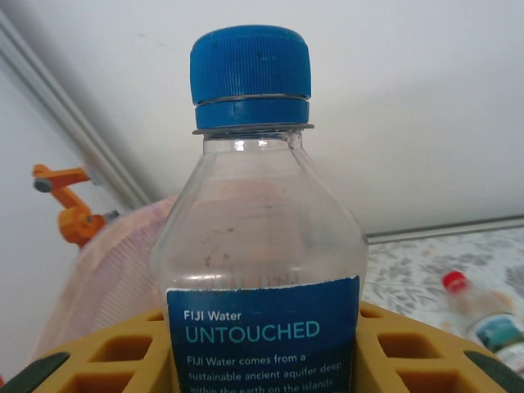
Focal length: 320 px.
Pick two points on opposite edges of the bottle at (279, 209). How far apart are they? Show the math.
Physical size: about 3.9 cm
Edges: (173, 209), (345, 209)
Size in pixels = 345 - 173 = 172 px
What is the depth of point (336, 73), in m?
0.441
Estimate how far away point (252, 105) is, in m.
0.067
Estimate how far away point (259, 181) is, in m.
0.069
